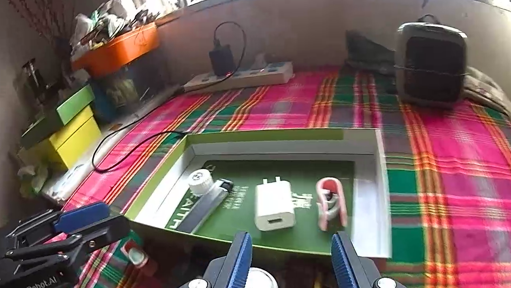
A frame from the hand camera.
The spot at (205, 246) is 27 millimeters above the table.
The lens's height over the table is 178 millimeters.
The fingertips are 64 millimeters off the table.
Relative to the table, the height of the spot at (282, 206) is 23 millimeters.
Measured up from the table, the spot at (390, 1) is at 158 millimeters.
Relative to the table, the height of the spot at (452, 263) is 0 millimeters.
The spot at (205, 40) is 105 millimeters above the table.
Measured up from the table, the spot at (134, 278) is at 0 millimeters.
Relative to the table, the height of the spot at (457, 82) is 51 millimeters.
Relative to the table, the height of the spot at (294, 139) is 24 millimeters.
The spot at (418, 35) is 114 millimeters above the table.
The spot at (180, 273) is 25 millimeters above the table.
